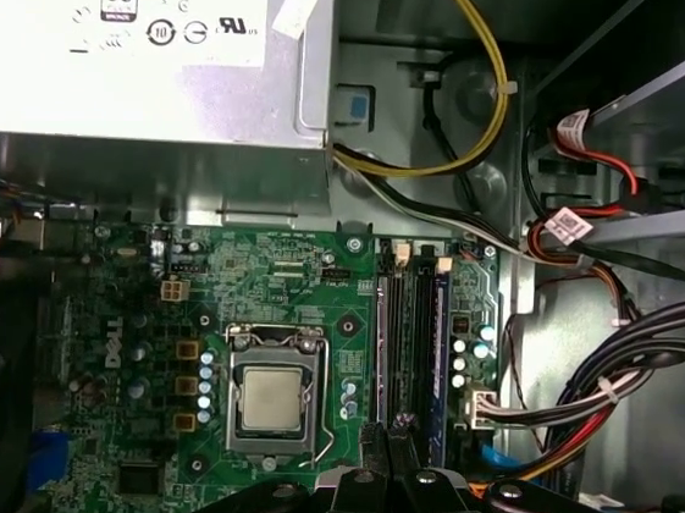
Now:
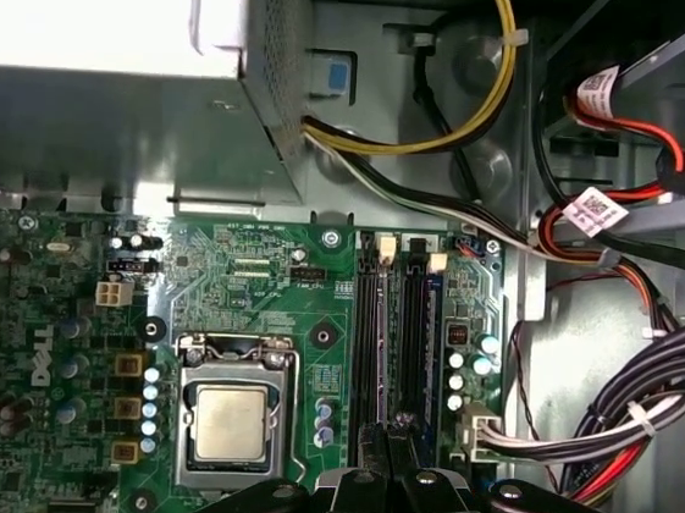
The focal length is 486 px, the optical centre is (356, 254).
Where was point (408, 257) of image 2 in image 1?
[419, 260]
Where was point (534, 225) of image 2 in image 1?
[524, 233]
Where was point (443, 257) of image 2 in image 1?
[449, 260]
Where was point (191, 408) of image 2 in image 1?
[239, 386]
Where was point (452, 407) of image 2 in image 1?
[456, 385]
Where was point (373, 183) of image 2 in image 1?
[389, 199]
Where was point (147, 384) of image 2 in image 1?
[202, 365]
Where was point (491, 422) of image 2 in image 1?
[488, 396]
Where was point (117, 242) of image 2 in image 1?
[179, 248]
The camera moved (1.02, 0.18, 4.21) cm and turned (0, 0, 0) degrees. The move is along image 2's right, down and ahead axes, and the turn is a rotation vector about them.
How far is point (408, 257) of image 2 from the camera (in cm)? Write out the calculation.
In image 1: (419, 260)
Lens distortion: small
With the camera's turn undone = (419, 260) rotated by (0, 0, 0) degrees = (419, 260)
Shift in x = 419 - 408 = 11 px
Pixels from centre = 419 - 356 = 63 px
Depth = (focal length · move right - pixels from centre · move ahead) / shift = (486 · 1.02 - 63 · 4.21) / 11 = (495.72 - 265.23) / 11 = 230.49 / 11 = 21.0 cm
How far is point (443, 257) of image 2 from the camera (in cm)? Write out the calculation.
In image 1: (449, 260)
Lens distortion: small
With the camera's turn undone = (449, 260) rotated by (0, 0, 0) degrees = (449, 260)
Shift in x = 449 - 443 = 6 px, too small to triangulate
Depth ≈ 20.1 cm
